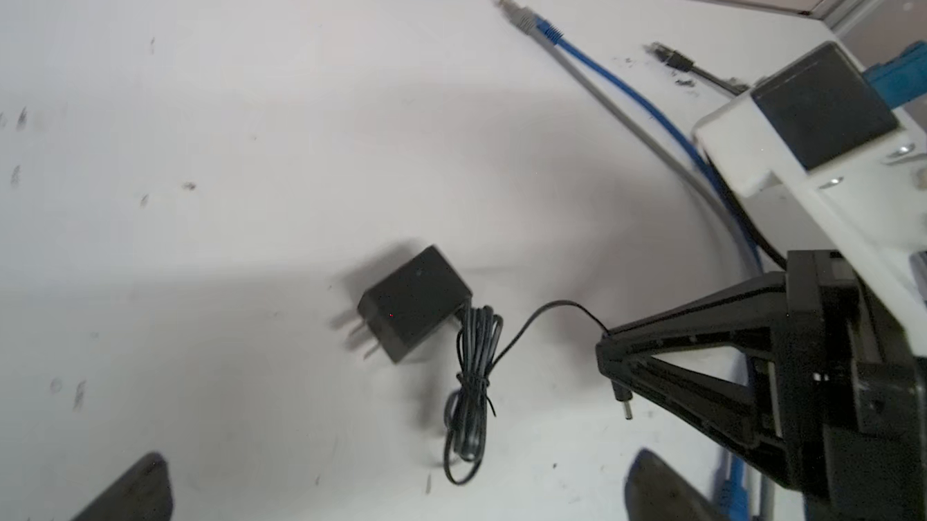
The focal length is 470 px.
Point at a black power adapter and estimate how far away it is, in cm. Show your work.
Position in the image: (414, 303)
Edge pixels: (371, 335), (453, 268)
Size in the image = √((453 − 371)² + (335 − 268)²) = 106 px
Real size ≈ 5.4 cm
Depth = focal length × real size ÷ size in the image = 470 × 5.4 ÷ 106 = 23.9 cm
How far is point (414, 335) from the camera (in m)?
0.23
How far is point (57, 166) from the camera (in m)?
0.25
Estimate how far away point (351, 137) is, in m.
0.32
